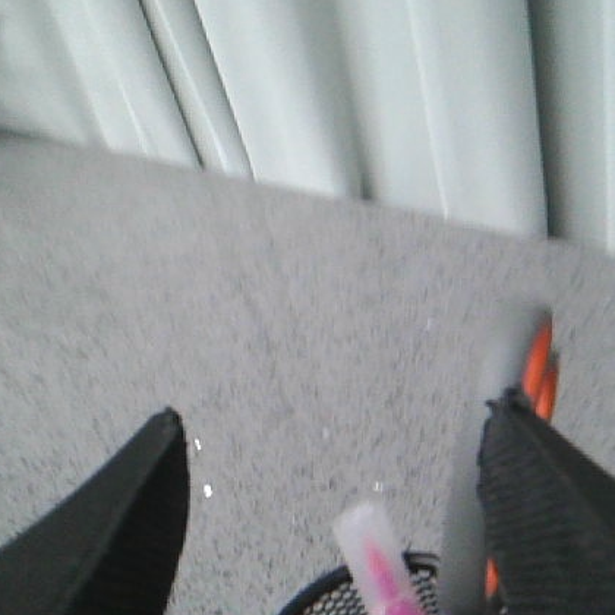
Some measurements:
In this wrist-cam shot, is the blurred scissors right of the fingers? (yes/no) yes
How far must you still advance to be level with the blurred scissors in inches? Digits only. 1.8
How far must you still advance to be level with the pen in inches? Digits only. 2.5
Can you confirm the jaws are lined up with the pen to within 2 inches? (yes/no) no
